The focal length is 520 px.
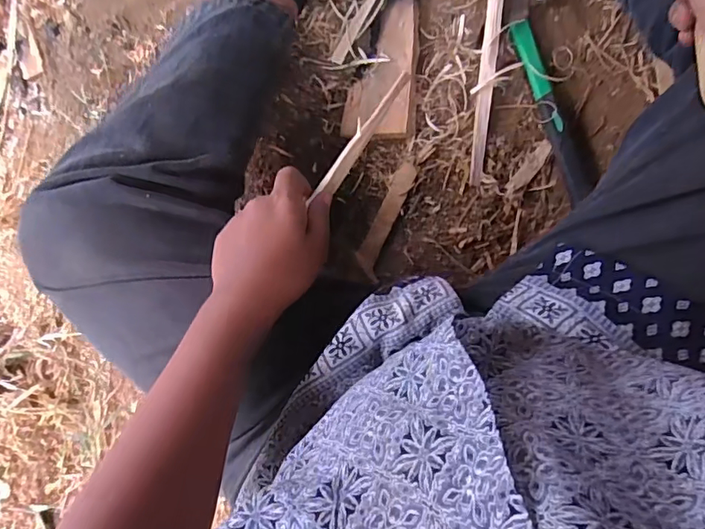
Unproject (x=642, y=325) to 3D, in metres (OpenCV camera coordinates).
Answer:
(0.198, 0.042, 0.349)

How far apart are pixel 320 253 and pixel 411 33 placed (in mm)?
350

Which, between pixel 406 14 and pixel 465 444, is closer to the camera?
pixel 465 444

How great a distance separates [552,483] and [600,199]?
11.51 inches

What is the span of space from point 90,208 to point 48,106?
72.7 centimetres

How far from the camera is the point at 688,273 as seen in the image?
0.351m

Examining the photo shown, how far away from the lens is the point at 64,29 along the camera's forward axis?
974 mm

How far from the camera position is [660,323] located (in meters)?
0.346

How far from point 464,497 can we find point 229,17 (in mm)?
548

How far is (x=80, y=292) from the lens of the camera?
1.483 ft

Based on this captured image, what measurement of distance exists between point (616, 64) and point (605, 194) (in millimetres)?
251

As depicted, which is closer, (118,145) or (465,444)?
(465,444)

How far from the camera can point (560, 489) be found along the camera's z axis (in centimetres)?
19.7

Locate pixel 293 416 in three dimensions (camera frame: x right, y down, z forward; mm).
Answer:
(-44, 115, 391)

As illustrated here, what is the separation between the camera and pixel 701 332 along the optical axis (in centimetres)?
33.9

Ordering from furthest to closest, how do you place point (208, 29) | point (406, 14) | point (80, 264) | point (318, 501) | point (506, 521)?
point (406, 14) → point (208, 29) → point (80, 264) → point (318, 501) → point (506, 521)

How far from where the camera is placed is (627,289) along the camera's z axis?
14.37 inches

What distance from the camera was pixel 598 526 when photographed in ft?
0.591

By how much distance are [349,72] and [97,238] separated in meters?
0.372

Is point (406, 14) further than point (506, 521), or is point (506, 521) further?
point (406, 14)

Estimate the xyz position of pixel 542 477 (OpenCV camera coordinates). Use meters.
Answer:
(0.076, 0.085, 0.204)

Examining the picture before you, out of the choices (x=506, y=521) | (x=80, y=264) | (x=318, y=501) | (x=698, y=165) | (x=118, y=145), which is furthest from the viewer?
(x=118, y=145)

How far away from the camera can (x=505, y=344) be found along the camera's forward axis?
290 mm
